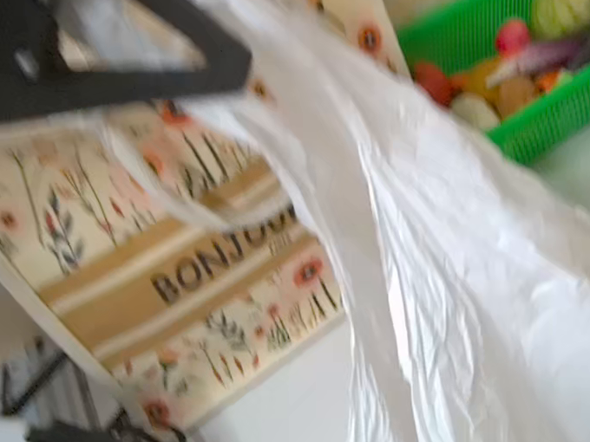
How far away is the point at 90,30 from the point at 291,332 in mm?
422

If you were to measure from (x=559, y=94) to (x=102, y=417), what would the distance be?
536 mm

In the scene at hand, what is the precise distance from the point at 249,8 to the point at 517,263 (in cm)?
14.7

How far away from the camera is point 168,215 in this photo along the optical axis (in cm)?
49.7

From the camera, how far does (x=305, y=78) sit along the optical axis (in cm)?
22.9

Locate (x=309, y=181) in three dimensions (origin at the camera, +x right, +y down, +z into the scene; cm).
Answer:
(0.8, -1.5, 23.9)

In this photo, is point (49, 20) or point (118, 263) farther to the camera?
point (118, 263)

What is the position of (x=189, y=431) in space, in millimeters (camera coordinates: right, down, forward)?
(-88, 179, 571)

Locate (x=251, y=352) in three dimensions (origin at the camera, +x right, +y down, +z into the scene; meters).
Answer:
(-0.035, 0.116, 0.580)

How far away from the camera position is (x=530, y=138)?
1.896ft

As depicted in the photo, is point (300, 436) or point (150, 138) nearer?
point (150, 138)

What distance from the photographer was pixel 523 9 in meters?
0.765

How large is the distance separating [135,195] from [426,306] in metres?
0.305

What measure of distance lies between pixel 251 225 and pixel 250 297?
88 mm

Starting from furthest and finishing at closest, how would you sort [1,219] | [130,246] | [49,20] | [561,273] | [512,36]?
[512,36]
[130,246]
[1,219]
[561,273]
[49,20]

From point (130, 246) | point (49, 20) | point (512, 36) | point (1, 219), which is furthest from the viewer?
point (512, 36)

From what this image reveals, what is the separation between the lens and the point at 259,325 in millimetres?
570

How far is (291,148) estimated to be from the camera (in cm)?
23.5

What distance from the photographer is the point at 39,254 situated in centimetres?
47.6

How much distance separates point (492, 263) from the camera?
0.807 ft

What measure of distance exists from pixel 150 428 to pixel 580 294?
1.449 ft

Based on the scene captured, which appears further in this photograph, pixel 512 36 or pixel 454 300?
pixel 512 36

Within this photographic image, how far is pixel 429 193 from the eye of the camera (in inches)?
9.66
